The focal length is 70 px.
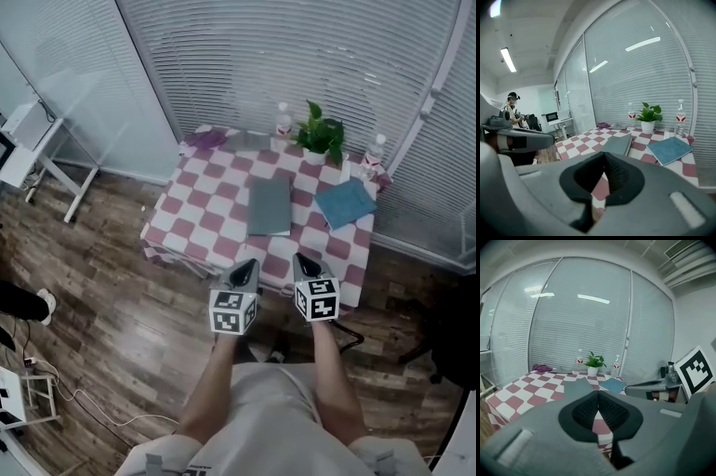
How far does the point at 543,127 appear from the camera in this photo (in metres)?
3.034

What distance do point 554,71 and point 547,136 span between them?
375.2 cm

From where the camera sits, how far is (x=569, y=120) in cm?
219.2

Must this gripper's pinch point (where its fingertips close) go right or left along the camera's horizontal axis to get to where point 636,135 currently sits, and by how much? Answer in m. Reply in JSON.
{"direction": "right", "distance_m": 0.276}

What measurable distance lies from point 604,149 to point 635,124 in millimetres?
362

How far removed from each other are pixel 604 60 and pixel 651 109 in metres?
0.738

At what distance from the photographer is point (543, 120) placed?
301.7 centimetres

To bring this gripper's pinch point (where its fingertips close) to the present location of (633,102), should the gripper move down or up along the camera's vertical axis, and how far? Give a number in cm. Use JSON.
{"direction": "up", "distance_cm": 19.7}

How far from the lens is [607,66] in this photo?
2.217 ft

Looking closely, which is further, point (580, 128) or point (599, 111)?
point (580, 128)

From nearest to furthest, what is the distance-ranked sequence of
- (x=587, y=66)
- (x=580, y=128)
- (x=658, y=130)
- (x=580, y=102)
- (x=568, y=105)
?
(x=658, y=130)
(x=587, y=66)
(x=580, y=102)
(x=580, y=128)
(x=568, y=105)

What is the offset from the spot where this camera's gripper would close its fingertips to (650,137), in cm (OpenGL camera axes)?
(34.0, -7.6, -26.8)

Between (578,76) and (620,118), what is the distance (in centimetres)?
109.1

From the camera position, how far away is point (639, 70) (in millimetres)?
455

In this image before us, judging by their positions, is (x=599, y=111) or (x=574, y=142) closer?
(x=574, y=142)

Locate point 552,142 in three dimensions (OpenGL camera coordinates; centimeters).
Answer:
(-9.9, -5.2, -13.3)

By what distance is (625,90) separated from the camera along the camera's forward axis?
0.608 meters

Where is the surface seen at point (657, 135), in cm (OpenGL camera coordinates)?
(39.5, -12.1, -36.5)

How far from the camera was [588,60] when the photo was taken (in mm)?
892

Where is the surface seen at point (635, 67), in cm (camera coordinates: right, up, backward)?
(31.6, 43.4, -47.3)

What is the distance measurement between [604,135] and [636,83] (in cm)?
52.2

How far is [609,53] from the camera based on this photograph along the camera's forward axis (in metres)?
0.604

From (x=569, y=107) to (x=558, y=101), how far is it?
1910mm

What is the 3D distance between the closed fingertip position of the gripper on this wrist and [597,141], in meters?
0.390

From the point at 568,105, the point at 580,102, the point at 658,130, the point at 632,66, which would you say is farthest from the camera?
the point at 568,105

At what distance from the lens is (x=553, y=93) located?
3189 mm

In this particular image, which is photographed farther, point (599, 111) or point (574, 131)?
point (574, 131)
